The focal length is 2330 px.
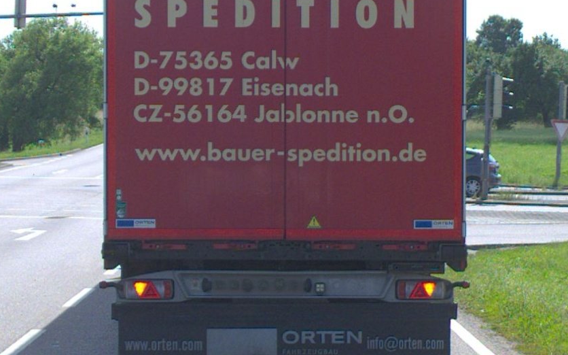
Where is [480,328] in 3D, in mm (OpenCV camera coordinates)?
(1746, 1341, 20750)

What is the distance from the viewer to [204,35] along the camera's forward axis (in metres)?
16.1

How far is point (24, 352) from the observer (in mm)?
17618

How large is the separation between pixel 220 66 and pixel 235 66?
107 millimetres

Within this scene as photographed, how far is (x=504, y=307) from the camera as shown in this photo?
75.6ft

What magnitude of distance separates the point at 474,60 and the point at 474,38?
153 mm

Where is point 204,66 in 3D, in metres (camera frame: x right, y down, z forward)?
(-0.55, -0.76, 16.07)

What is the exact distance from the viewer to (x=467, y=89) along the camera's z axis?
60.3 feet

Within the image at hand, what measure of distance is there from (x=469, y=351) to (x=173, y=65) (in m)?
3.86

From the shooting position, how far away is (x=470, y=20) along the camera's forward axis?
15.8 metres

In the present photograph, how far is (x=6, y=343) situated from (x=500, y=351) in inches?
154

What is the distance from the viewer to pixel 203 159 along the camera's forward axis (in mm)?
16099

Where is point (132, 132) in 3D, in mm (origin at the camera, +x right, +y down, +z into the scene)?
(-1042, -311, 16056)

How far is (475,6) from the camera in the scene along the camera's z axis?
15776mm

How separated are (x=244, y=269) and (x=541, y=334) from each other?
299 centimetres

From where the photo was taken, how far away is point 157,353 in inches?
635

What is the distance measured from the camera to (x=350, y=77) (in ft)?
53.1

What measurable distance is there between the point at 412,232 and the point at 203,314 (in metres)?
1.55
